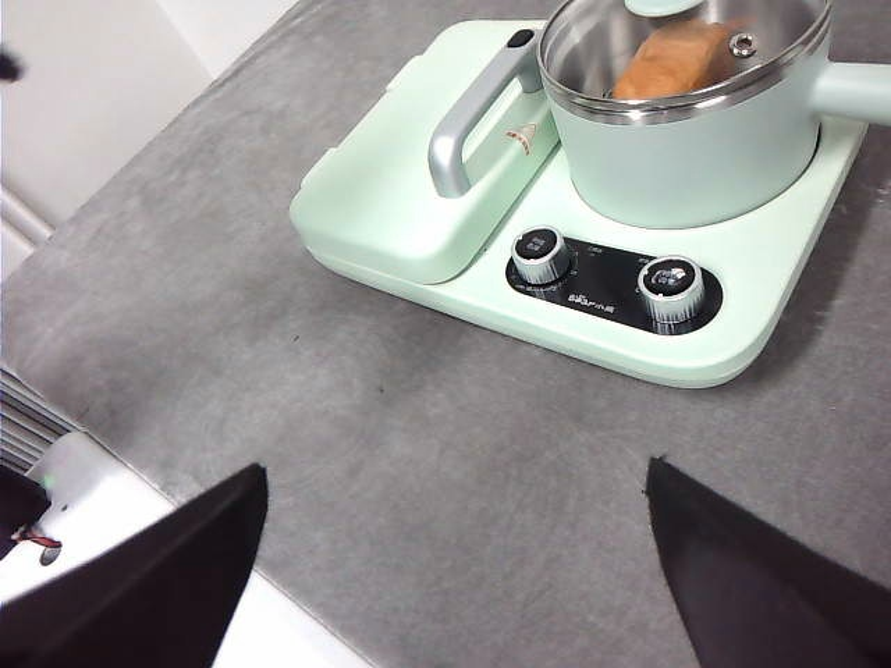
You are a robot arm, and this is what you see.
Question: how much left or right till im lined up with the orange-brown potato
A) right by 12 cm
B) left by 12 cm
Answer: A) right by 12 cm

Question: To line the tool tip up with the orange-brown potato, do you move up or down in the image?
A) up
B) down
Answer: A) up

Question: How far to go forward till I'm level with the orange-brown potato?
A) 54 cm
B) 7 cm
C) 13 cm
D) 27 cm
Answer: D) 27 cm

